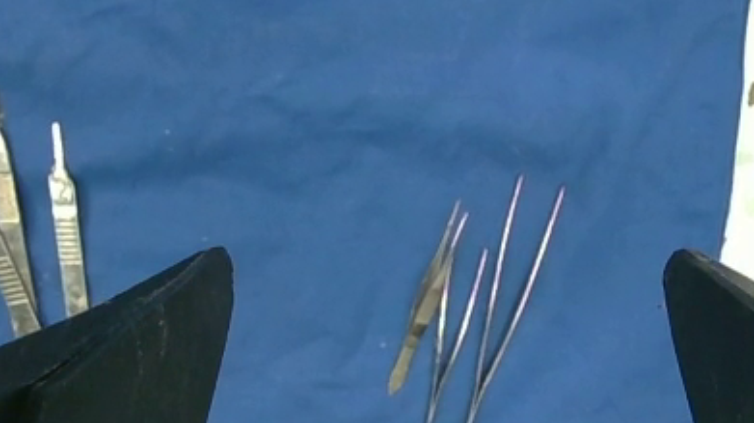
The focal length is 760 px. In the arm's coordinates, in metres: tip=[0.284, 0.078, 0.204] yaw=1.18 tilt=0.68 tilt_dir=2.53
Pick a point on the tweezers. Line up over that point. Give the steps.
Tweezers: pixel (469, 308)
Where the gripper would land: (379, 129)
Error right in the image ≈ 0.041 m
Error up in the image ≈ -0.087 m
Image right, in the arm's axes = (cos(yaw), sin(yaw)) = (cos(1.18), sin(1.18)) = (0.381, 0.925)
Image up, in the arm's axes = (-sin(yaw), cos(yaw)) = (-0.925, 0.381)
Move = error right × image right + error up × image up = 0.041 × (0.381, 0.925) + (-0.087) × (-0.925, 0.381) = (0.096, 0.005) m
New position = tip + move = (0.284, 0.078) + (0.096, 0.005) = (0.380, 0.083) m
Distance to move = √(0.096² + 0.005²) = 0.096 m
Lined up before the move (within 0.02 m)? 0.096 ≥ 0.02, so no
